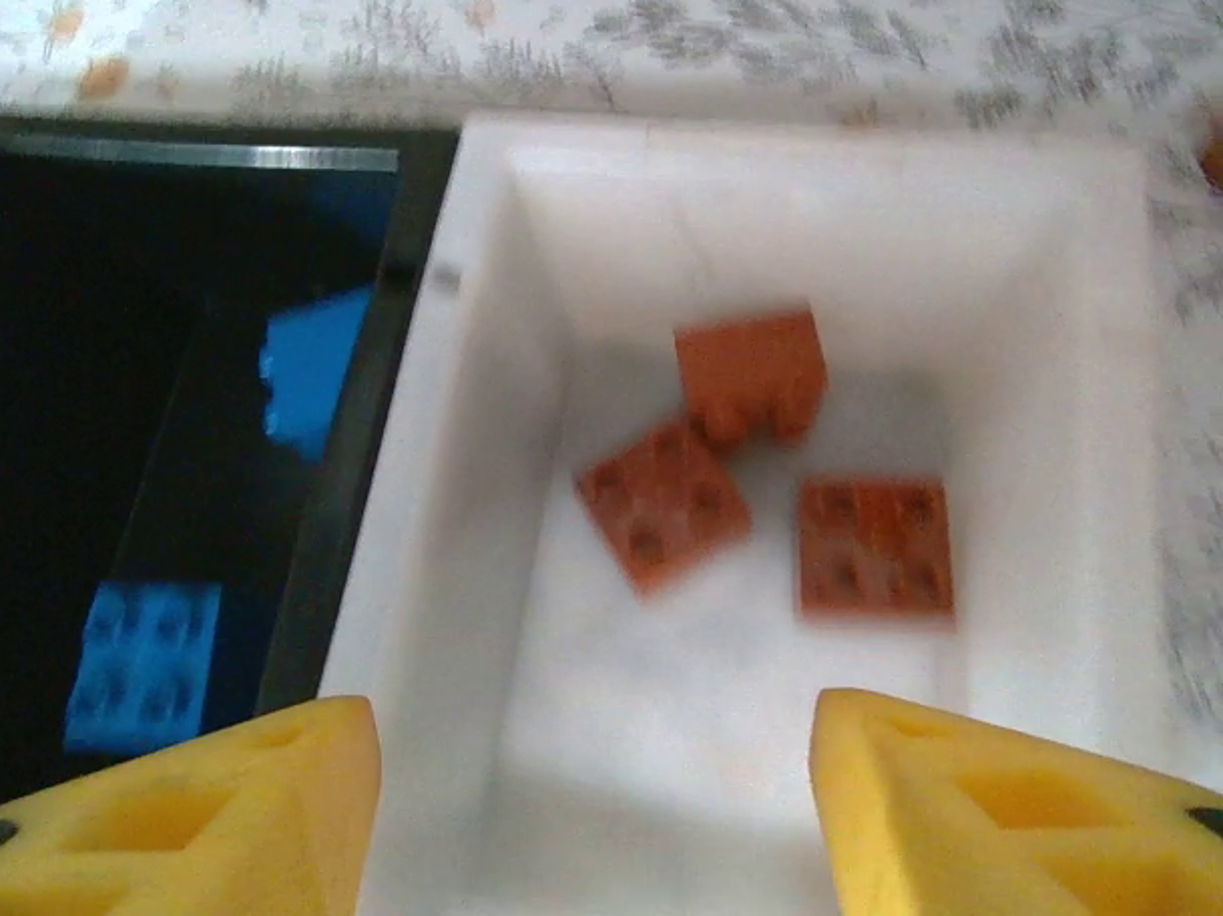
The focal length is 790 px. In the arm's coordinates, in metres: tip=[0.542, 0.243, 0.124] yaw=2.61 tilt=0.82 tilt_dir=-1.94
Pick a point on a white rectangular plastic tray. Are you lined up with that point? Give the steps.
White rectangular plastic tray: at (595, 750)
Going straight down, the gripper lands at: (665, 732)
Offset right in the picture ≈ -0.016 m
Offset up in the picture ≈ -0.004 m
Picture right, in the arm's axes = (cos(yaw), sin(yaw)) = (cos(2.61), sin(2.61)) = (-0.862, 0.507)
Picture up, in the arm's axes = (-sin(yaw), cos(yaw)) = (-0.507, -0.862)
Move = offset right × picture right + offset up × picture up = -0.016 × (-0.862, 0.507) + (-0.004) × (-0.507, -0.862) = (0.016, -0.005) m
New position = tip + move = (0.542, 0.243) + (0.016, -0.005) = (0.558, 0.238) m
Distance to move = √(0.016² + (-0.005)²) = 0.017 m
Lined up (within 0.02 m)? 0.017 < 0.02, so yes
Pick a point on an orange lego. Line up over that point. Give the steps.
Orange lego: at (663, 499)
Going straight down, the gripper lands at: (665, 732)
Offset right in the picture ≈ 0.004 m
Offset up in the picture ≈ 0.050 m
Picture right, in the arm's axes = (cos(yaw), sin(yaw)) = (cos(2.61), sin(2.61)) = (-0.862, 0.507)
Picture up, in the arm's axes = (-sin(yaw), cos(yaw)) = (-0.507, -0.862)
Move = offset right × picture right + offset up × picture up = 0.004 × (-0.862, 0.507) + 0.050 × (-0.507, -0.862) = (-0.029, -0.041) m
New position = tip + move = (0.542, 0.243) + (-0.029, -0.041) = (0.513, 0.202) m
Distance to move = √((-0.029)² + (-0.041)²) = 0.050 m
Lined up already (within 0.02 m)? 0.050 ≥ 0.02, so no
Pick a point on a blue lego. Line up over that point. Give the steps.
Blue lego: at (135, 704)
Going straight down, the gripper lands at: (665, 732)
Offset right in the picture ≈ -0.109 m
Offset up in the picture ≈ 0.006 m
Picture right, in the arm's axes = (cos(yaw), sin(yaw)) = (cos(2.61), sin(2.61)) = (-0.862, 0.507)
Picture up, in the arm's axes = (-sin(yaw), cos(yaw)) = (-0.507, -0.862)
Move = offset right × picture right + offset up × picture up = -0.109 × (-0.862, 0.507) + 0.006 × (-0.507, -0.862) = (0.091, -0.060) m
New position = tip + move = (0.542, 0.243) + (0.091, -0.060) = (0.633, 0.183) m
Distance to move = √(0.091² + (-0.060)²) = 0.109 m
Lined up already (within 0.02 m)? 0.109 ≥ 0.02, so no
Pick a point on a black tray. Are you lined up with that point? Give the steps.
Black tray: at (119, 258)
Going straight down, the gripper lands at: (665, 732)
Offset right in the picture ≈ -0.133 m
Offset up in the picture ≈ 0.118 m
Picture right, in the arm's axes = (cos(yaw), sin(yaw)) = (cos(2.61), sin(2.61)) = (-0.862, 0.507)
Picture up, in the arm's axes = (-sin(yaw), cos(yaw)) = (-0.507, -0.862)
Move = offset right × picture right + offset up × picture up = -0.133 × (-0.862, 0.507) + 0.118 × (-0.507, -0.862) = (0.055, -0.169) m
New position = tip + move = (0.542, 0.243) + (0.055, -0.169) = (0.597, 0.074) m
Distance to move = √(0.055² + (-0.169)²) = 0.178 m
Lined up (within 0.02 m)? 0.178 ≥ 0.02, so no
